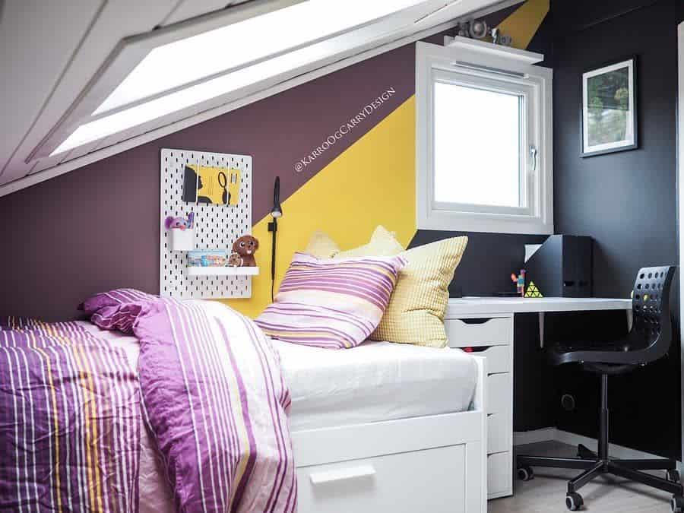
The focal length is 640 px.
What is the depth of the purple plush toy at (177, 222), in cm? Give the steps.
Opposite edges: (164, 225), (191, 225)
True span ≈ 10.8 cm
Span in pixels = 191 − 164 = 27 px
Distance from the camera = focal length × true span / span in pixels = 640 × 10.8 / 27 = 256.0 cm
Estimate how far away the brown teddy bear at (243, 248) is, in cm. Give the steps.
Opposite edges: (244, 234), (244, 266)
True span ≈ 13.1 cm
Span in pixels = 266 − 234 = 32 px
Distance from the camera = focal length × true span / span in pixels = 640 × 13.1 / 32 = 262.0 cm
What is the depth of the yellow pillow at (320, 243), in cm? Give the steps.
Opposite edges: (310, 237), (339, 251)
True span ≈ 13.9 cm
Span in pixels = √((339 − 310)² + (251 − 237)²) = 32 px
Distance from the camera = focal length × true span / span in pixels = 640 × 13.9 / 32 = 278.0 cm
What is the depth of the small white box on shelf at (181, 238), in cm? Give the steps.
Opposite edges: (169, 240), (194, 240)
True span ≈ 9.8 cm
Span in pixels = 194 − 169 = 25 px
Distance from the camera = focal length × true span / span in pixels = 640 × 9.8 / 25 = 250.9 cm
